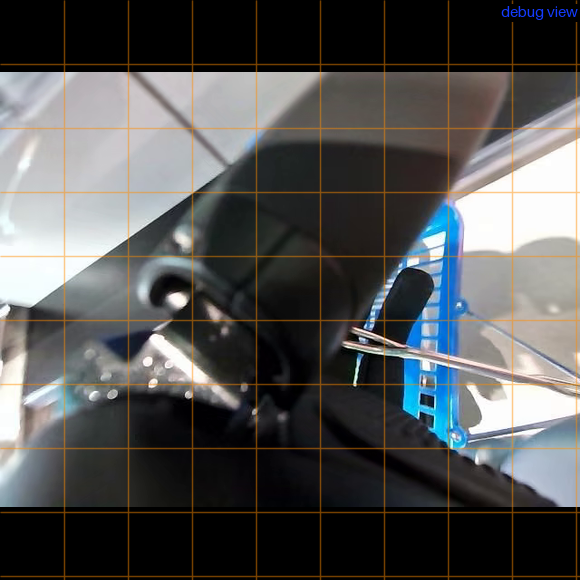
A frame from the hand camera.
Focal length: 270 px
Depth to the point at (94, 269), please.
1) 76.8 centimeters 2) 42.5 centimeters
1
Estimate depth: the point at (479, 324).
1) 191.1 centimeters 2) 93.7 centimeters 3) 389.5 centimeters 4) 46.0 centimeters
4
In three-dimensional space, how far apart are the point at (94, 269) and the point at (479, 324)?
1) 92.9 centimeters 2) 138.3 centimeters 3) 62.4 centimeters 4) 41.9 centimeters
1
